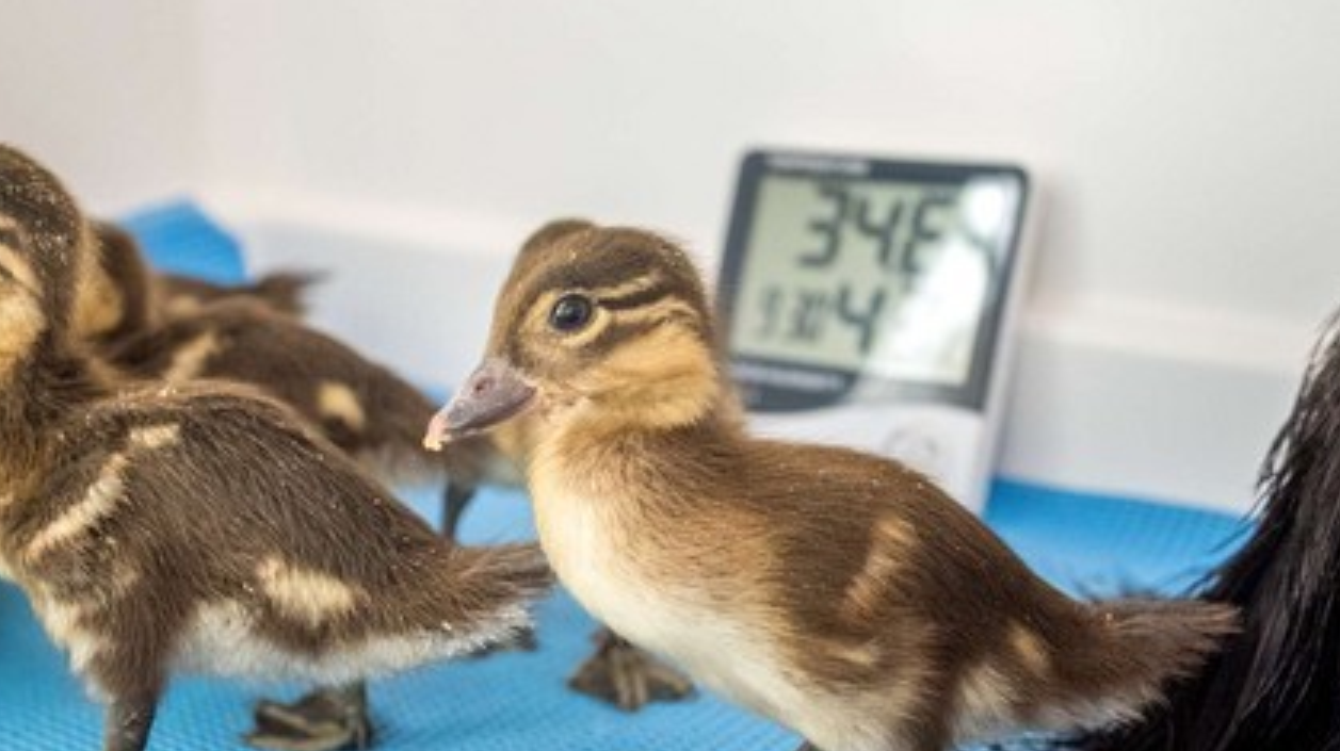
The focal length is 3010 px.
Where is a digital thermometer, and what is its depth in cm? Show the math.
Position in the image: (877, 305)
Edge pixels: (788, 151), (980, 506)
Size in pixels = √((980 - 788)² + (506 - 151)²) = 404 px
Physical size ≈ 10.7 cm
Distance = focal length · physical size / size in pixels = 3010 · 10.7 / 404 = 79.7 cm
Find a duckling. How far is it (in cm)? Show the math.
Position in the image: (788, 541)
Edge pixels: (487, 343), (1108, 720)
Size in pixels = √((1108 - 487)² + (720 - 343)²) = 726 px
Physical size ≈ 12.8 cm
Distance = focal length · physical size / size in pixels = 3010 · 12.8 / 726 = 53.1 cm
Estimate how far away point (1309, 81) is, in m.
0.74
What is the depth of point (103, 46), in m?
0.93
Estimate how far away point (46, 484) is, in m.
0.57
